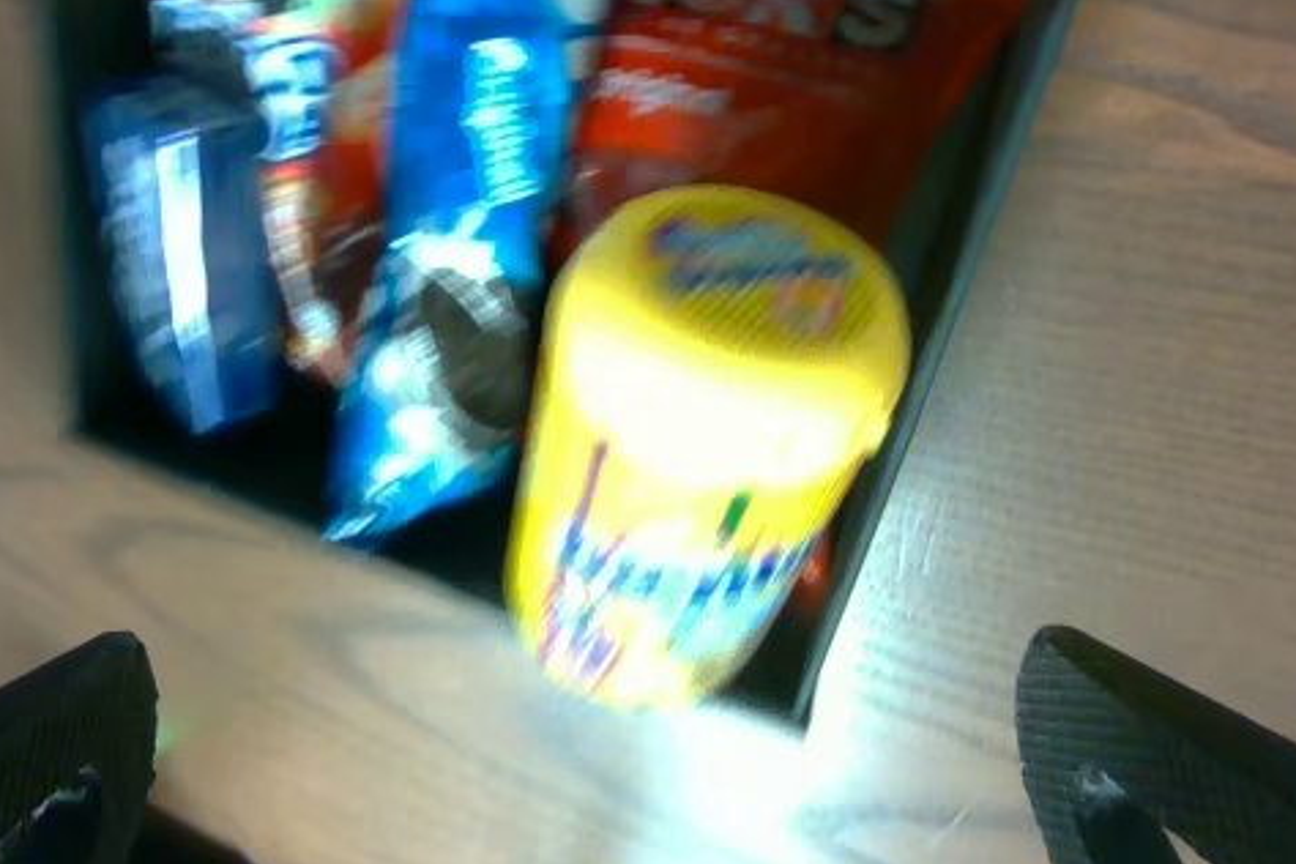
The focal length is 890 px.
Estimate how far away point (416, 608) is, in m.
0.32
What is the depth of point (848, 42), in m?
0.18
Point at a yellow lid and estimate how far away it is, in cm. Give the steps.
Position in the image: (725, 326)
Edge pixels: (559, 280), (898, 393)
Span in pixels = sqrt((898 - 559)^2 + (393 - 280)^2) = 357 px
True span: about 5.3 cm
Distance from the camera = focal length * true span / span in pixels = 890 * 5.3 / 357 = 13.2 cm
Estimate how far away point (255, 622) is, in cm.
35.6
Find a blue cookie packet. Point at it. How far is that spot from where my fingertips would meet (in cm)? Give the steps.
Where the fingertips would meet: at (572, 699), depth: about 9.5 cm
Blue cookie packet: at (173, 143), depth: about 18.3 cm
Forward = object depth - fingertip depth = 18.3 - 9.5 = 8.8 cm
Right of the fingertips: about -8.3 cm
Down from the fingertips: about -8.2 cm
Straight-line distance = sqrt(forward^2 + right^2 + down^2) = sqrt(8.8^2 + (-8.3)^2 + (-8.2)^2) = 14.6 cm
